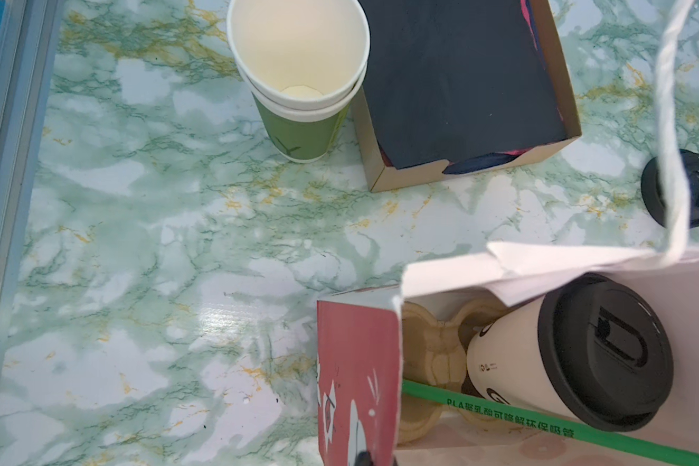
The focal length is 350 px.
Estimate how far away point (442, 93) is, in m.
0.33
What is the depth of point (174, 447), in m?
0.29
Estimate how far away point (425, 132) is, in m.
0.32
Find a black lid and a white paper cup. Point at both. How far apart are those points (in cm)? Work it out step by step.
Black lid: at (602, 340), depth ≈ 19.8 cm
White paper cup: at (296, 23), depth ≈ 25.2 cm
Gap across the image ≈ 27.1 cm
Depth gap = 25.2 - 19.8 = 5.4 cm
Straight-line distance = √(gap across the image² + depth gap²) = √(27.1² + 5.4²) = 27.6 cm
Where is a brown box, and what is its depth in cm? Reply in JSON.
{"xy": [384, 177], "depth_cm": 32.1}
